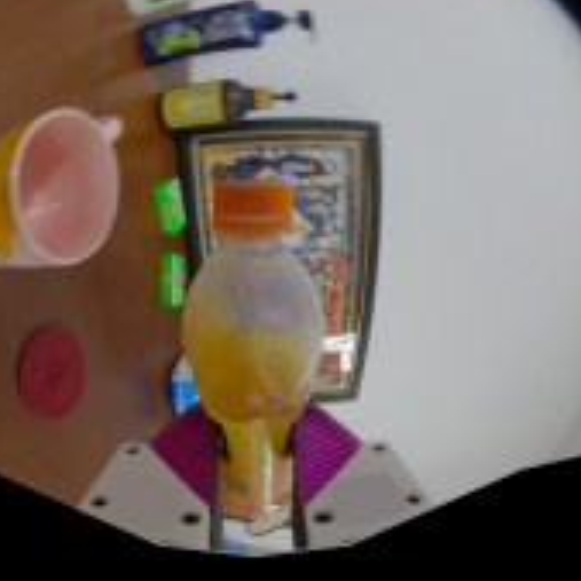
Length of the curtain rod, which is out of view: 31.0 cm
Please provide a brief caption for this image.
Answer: Gripper grasping a plastic drink bottle
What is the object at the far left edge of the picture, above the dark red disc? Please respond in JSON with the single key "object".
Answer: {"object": "pink mug"}
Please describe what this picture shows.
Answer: A gripper with purple ridged fingers holds an orange-capped plastic bottle of yellow-orange liquid, with a pink mug, a dark red disc, pump bottles and a framed group photograph on and around a brown surface against a pale wall.
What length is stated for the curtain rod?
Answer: The stated length of the curtain rod is 31.0 cm.
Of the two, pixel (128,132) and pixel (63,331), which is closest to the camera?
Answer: pixel (63,331)
